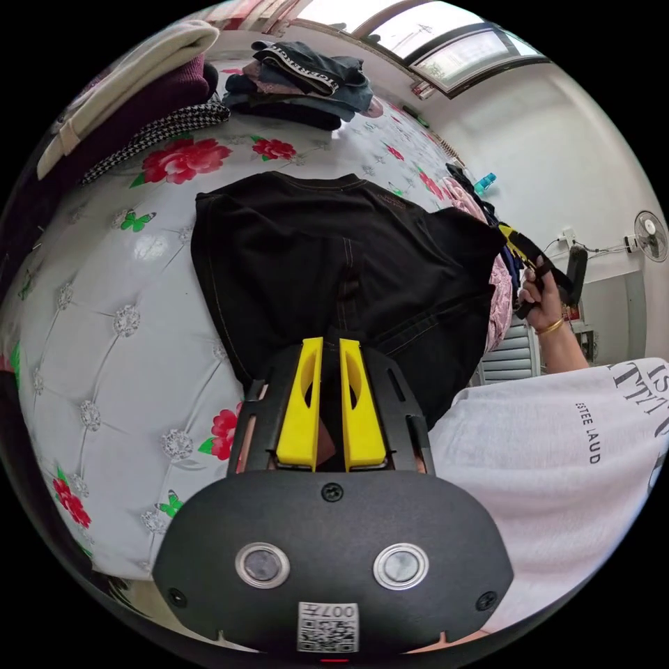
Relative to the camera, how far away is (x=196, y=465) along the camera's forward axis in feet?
0.451

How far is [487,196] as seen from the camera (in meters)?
1.070

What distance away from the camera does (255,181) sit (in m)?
0.188

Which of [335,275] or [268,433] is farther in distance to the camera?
[335,275]

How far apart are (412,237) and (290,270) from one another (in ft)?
0.842

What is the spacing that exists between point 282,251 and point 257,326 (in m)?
0.089

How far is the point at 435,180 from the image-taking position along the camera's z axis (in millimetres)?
566

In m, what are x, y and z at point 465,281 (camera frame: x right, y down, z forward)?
(0.267, -0.121, 0.341)

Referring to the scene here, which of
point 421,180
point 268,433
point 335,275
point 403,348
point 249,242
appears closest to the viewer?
point 268,433

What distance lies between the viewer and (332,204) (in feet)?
0.813

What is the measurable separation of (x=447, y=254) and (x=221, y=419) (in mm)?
470

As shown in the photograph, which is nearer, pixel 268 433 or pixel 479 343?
pixel 268 433

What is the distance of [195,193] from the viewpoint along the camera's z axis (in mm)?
166

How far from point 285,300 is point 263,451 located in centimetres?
16.2

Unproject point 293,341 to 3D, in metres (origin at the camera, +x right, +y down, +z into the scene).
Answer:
(-0.043, 0.001, 0.197)

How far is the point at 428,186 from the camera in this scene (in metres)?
0.500

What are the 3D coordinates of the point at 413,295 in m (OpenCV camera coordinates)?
(0.127, -0.072, 0.302)

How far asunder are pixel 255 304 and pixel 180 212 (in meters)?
0.157

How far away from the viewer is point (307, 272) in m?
0.214

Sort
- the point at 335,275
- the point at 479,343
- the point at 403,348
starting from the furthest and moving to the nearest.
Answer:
1. the point at 479,343
2. the point at 403,348
3. the point at 335,275

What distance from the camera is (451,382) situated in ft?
1.050

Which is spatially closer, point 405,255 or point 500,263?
point 405,255

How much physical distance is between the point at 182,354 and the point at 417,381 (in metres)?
0.299
